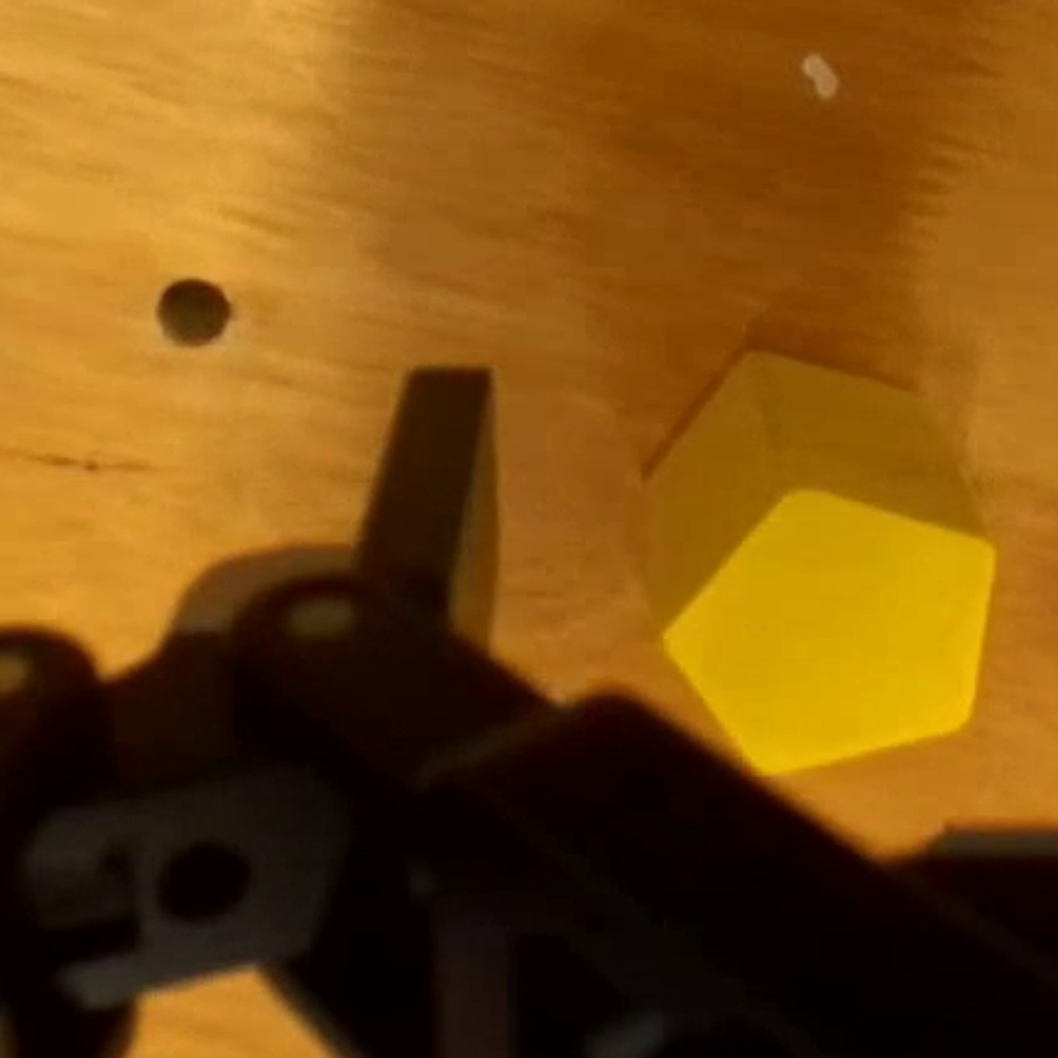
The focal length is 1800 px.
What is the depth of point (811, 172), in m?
0.229
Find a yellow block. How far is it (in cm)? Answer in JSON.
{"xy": [833, 633], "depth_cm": 20.2}
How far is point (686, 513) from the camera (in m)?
0.220
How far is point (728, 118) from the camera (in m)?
0.226
